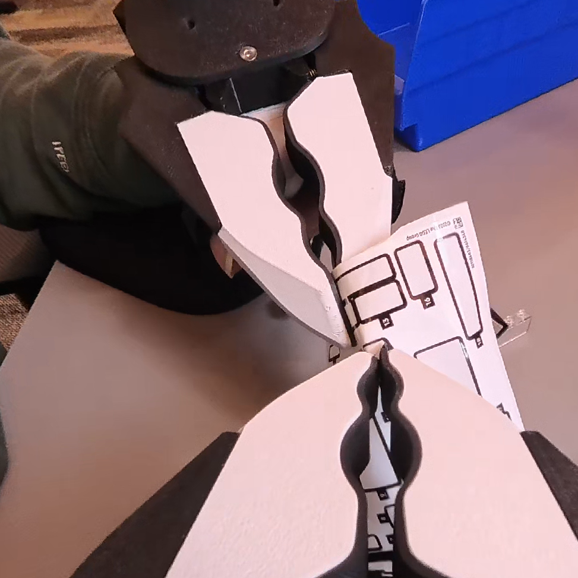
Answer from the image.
the spot at pixel (577, 337) vs the spot at pixel (514, 446) farther	The spot at pixel (577, 337).
the spot at pixel (568, 112) or the spot at pixel (333, 69) in front	The spot at pixel (333, 69).
camera proximity the spot at pixel (202, 198) vs the spot at pixel (221, 419)	The spot at pixel (202, 198).
sensor-to-spot at pixel (500, 549) distance	6 cm.
Distance (the spot at pixel (500, 549), the spot at pixel (202, 198))	14 cm.
